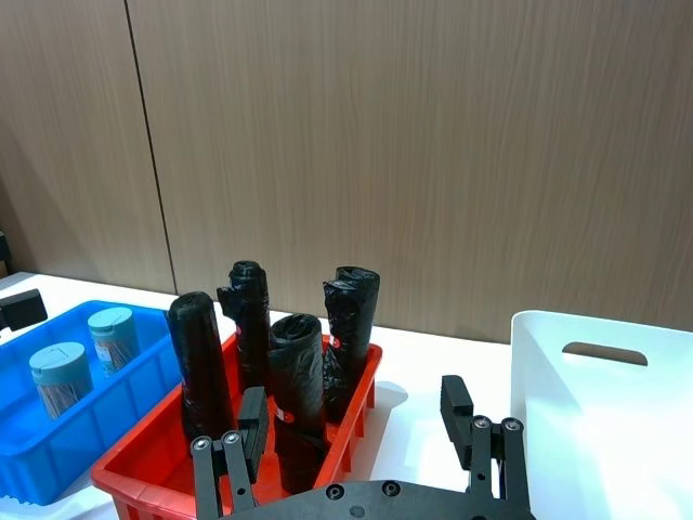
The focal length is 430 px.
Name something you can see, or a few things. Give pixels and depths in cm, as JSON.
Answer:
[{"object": "blue box", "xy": [34, 454], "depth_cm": 34.7}]

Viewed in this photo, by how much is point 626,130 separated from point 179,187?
2.033 ft

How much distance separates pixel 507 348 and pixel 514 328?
177 millimetres

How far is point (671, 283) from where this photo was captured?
514 millimetres

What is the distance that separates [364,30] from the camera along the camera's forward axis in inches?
20.44

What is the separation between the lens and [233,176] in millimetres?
647

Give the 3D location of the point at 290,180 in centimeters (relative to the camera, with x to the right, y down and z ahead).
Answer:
(-7.9, -11.7, 62.1)

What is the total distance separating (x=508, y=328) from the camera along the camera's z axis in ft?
1.97

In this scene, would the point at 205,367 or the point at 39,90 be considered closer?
the point at 205,367

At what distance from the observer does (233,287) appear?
0.45 metres

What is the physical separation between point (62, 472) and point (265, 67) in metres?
0.51

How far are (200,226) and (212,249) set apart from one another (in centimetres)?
4.2

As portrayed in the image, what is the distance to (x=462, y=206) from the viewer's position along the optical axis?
1.831 feet

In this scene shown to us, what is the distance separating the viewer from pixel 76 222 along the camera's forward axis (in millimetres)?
778

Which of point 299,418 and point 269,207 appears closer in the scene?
point 299,418

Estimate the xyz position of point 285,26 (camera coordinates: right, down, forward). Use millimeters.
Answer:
(-77, -302, 547)

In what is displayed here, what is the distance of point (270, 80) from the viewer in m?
0.58

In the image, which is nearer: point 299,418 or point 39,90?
point 299,418
